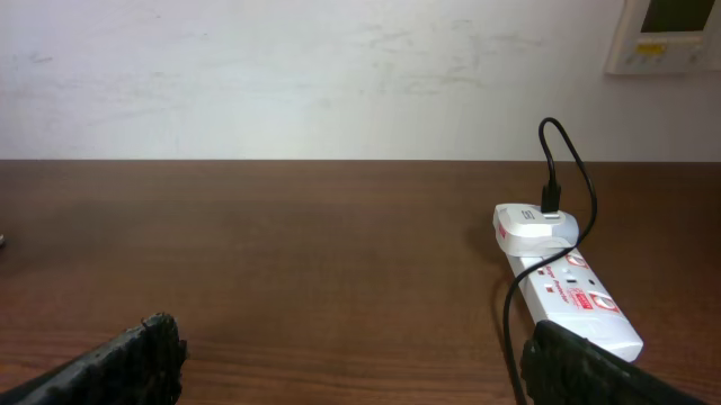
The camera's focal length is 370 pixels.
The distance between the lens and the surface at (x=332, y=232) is 17.2 in.
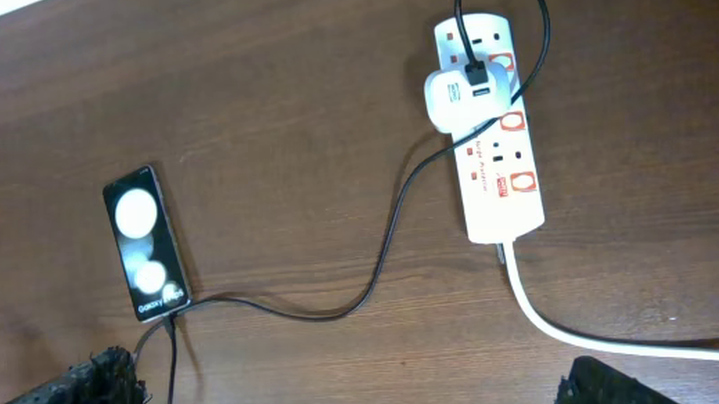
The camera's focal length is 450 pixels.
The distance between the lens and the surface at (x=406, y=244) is 17.0 in.
